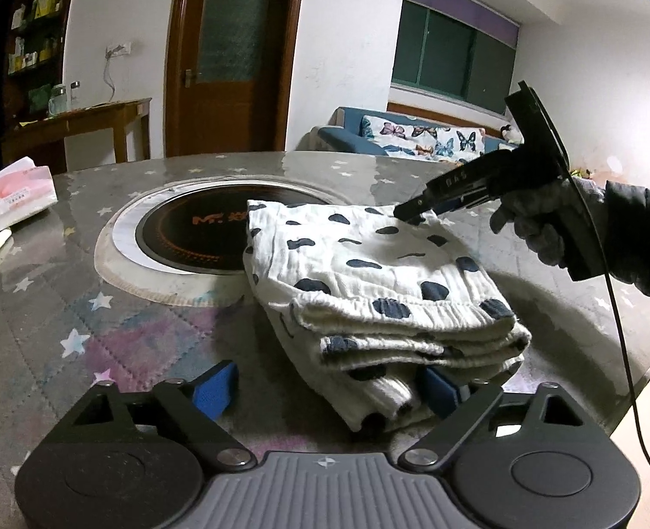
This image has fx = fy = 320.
the point at x=218, y=280 distance from lens - 23.4 cm
the point at x=377, y=310 camera range - 13.7 cm
the point at x=73, y=304 z-depth - 18.2 cm
camera depth of the point at x=453, y=25 - 252.2 cm
